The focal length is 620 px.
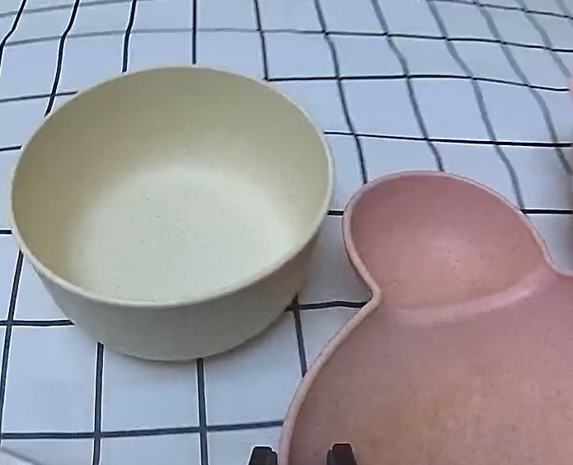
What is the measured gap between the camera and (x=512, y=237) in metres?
0.20

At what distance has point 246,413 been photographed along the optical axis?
213 millimetres

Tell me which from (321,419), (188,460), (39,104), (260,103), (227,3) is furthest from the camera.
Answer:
(227,3)

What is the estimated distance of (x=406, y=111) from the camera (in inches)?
12.47

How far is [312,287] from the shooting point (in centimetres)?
24.7

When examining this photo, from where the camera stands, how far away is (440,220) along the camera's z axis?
20.9 centimetres

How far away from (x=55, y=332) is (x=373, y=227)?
0.416 ft

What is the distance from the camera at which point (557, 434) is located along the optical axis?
18.0 centimetres

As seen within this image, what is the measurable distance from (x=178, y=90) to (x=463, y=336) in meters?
0.14

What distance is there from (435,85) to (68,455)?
0.26m

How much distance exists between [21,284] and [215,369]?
90 millimetres

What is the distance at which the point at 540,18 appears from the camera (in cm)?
39.8

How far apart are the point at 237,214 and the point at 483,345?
122mm

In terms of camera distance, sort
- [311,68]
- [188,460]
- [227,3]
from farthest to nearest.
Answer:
[227,3] > [311,68] > [188,460]

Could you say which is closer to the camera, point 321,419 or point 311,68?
point 321,419

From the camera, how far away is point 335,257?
256mm

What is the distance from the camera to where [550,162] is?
305 millimetres

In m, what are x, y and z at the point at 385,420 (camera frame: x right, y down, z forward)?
(0.028, 0.054, 0.170)

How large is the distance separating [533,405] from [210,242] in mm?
143

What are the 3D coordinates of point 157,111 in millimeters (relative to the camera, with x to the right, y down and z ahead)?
(-52, -50, 246)

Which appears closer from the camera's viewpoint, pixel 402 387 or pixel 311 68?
pixel 402 387

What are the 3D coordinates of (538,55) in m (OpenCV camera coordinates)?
(0.161, -0.119, 0.366)

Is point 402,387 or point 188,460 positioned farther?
point 188,460
